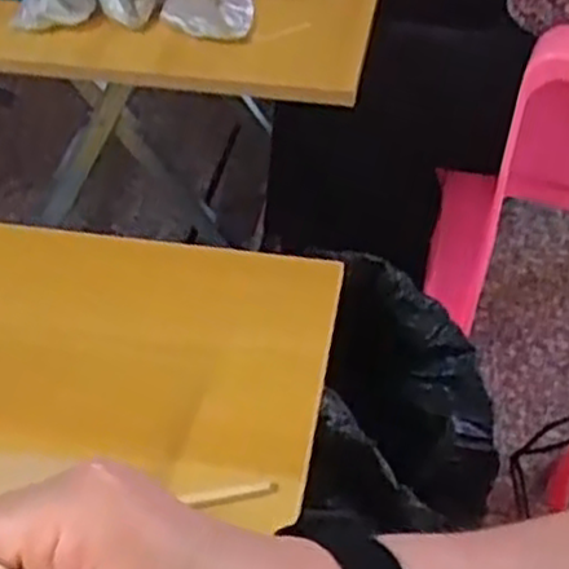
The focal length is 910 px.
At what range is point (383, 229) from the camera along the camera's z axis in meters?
1.011

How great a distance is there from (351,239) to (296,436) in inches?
21.47

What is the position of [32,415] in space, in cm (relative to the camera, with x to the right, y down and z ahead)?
(-14.0, 7.3, 51.3)

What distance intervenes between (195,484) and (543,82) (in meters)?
0.442

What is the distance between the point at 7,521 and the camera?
277 mm

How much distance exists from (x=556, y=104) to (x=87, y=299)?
43.0cm

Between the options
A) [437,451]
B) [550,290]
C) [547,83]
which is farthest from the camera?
[550,290]

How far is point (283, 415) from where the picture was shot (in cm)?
52.1

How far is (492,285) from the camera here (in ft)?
3.900

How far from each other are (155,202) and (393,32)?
0.529 metres

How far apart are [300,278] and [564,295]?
67.5 cm

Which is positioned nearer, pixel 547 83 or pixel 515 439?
pixel 547 83

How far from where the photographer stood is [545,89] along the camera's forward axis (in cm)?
73.9

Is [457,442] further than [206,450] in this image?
Yes

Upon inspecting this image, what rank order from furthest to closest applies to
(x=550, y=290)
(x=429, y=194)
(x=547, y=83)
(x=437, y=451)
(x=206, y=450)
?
(x=550, y=290)
(x=429, y=194)
(x=437, y=451)
(x=547, y=83)
(x=206, y=450)

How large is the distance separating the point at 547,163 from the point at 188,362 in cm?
44.7

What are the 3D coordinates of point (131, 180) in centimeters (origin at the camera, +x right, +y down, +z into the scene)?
(-20.9, -14.2, 123.7)

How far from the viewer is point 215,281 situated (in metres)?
0.574

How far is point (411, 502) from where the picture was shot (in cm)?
75.5

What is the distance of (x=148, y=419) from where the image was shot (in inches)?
20.11

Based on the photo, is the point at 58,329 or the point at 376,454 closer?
the point at 58,329

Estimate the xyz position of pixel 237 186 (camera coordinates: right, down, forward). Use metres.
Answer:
(-0.068, -0.141, 1.309)

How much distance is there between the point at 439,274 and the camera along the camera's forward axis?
3.376ft
